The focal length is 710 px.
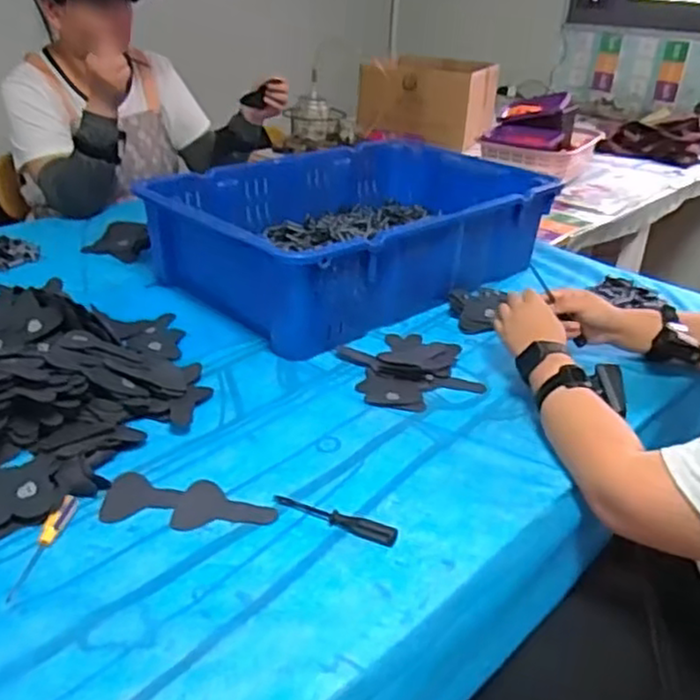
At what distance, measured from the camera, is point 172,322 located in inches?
43.85

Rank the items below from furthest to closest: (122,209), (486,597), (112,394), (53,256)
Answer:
(122,209)
(53,256)
(112,394)
(486,597)

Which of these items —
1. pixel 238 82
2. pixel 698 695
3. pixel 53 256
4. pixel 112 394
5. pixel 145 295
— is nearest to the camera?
pixel 698 695

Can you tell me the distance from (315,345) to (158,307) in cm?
34.5

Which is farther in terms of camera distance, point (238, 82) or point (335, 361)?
point (238, 82)

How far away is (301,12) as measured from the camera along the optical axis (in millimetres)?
2146

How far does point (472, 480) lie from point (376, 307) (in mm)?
371

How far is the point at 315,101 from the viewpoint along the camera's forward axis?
213.8 centimetres

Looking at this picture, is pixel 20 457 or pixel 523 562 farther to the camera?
pixel 20 457

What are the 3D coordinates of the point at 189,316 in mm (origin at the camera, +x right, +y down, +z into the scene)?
(-259, -55, 1145)

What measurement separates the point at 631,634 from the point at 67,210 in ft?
4.819

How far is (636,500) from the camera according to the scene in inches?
28.11

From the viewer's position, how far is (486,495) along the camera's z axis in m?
0.749

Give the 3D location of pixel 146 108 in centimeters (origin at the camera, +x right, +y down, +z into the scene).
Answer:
(-51.1, -60.6, 177.9)

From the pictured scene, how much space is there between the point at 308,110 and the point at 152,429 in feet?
5.062

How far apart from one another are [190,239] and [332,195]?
17.55 inches

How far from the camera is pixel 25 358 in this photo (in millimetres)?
829

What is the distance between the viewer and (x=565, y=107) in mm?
1924

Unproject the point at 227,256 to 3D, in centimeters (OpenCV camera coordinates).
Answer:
(-18.2, -13.7, 104.5)

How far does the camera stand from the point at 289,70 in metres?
2.175

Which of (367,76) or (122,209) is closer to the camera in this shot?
(122,209)

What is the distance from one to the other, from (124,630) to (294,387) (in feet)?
1.354

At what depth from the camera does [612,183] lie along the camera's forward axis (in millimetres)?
1897
